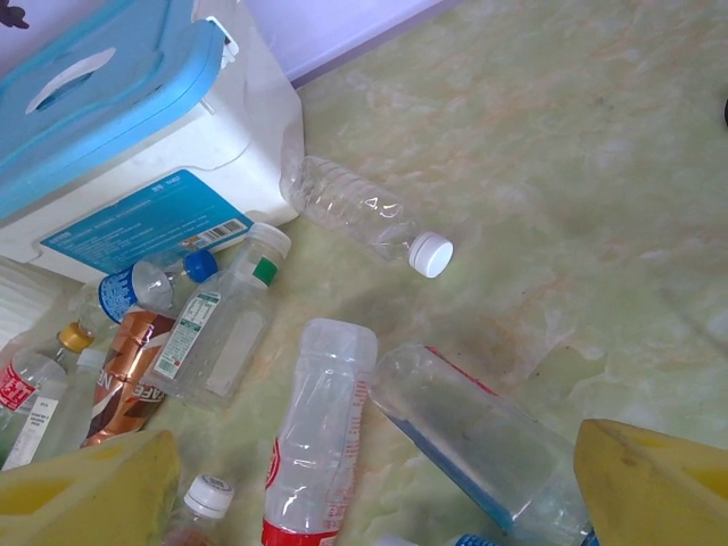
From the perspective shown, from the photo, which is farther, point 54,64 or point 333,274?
point 54,64

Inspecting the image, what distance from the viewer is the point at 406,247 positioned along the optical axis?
363mm

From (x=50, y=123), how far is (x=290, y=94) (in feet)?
0.765

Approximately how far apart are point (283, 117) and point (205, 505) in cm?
34.9

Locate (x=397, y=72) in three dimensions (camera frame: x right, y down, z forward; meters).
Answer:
(0.033, -0.221, 0.485)

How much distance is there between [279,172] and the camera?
40.0 cm

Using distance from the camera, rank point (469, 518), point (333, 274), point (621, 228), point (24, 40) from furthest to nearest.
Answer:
point (24, 40), point (333, 274), point (621, 228), point (469, 518)

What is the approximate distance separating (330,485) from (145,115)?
0.884 feet

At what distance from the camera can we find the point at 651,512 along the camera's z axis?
69 millimetres

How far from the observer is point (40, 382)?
17.55 inches

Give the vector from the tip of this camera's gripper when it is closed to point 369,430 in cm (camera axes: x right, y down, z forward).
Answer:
(0.0, 7.5, 22.2)

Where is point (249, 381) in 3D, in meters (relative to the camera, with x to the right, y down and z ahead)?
(-0.101, 0.093, 0.381)

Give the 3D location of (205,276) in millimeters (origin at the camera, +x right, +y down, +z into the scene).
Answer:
(-159, 3, 434)

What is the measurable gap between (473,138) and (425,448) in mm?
272

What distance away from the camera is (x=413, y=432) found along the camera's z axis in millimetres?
252

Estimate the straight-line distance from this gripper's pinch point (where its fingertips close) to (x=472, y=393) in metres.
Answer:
0.165

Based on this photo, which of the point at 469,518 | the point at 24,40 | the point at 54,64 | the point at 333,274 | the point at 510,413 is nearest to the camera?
the point at 510,413

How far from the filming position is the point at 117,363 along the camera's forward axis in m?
0.377

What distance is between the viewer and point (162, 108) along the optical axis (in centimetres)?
29.1

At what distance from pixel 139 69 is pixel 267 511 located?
1.058 feet

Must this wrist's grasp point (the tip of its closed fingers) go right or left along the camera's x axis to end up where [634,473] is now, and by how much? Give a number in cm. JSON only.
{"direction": "right", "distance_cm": 4.3}

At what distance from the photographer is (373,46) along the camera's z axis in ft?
1.731

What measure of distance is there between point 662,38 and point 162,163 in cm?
41.5

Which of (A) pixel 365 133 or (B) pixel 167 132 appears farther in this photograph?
(A) pixel 365 133

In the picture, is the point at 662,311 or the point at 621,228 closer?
the point at 662,311

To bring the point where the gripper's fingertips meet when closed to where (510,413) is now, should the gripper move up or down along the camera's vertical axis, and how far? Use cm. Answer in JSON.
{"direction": "down", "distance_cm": 3.8}

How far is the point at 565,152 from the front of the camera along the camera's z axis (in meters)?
0.347
